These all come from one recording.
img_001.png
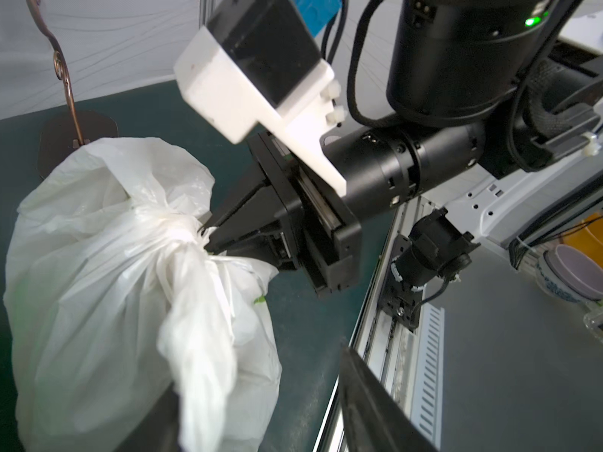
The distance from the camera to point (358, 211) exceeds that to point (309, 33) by 0.073 metres.
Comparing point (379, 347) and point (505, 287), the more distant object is point (505, 287).
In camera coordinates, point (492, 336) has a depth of 0.500 metres.
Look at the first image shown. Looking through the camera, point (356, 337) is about 0.403 metres away.
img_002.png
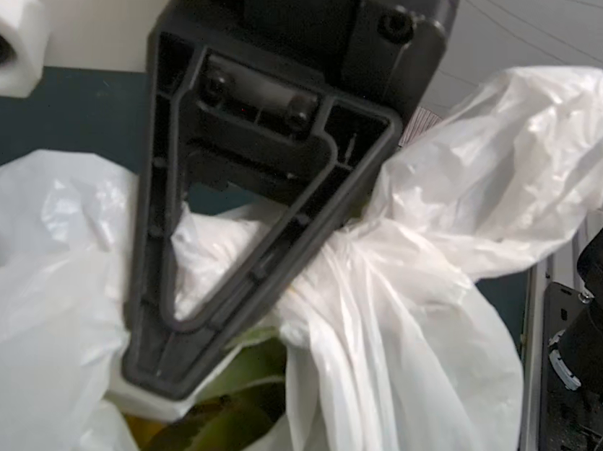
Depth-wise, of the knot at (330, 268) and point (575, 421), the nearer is the knot at (330, 268).
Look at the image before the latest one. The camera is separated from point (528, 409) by 0.432 metres.
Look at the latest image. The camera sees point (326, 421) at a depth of 0.094 metres.
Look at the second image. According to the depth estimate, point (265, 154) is 0.125 metres from the camera.
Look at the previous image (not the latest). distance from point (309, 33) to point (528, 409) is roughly 0.581 metres
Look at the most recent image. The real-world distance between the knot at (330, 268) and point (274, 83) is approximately 0.044 metres.
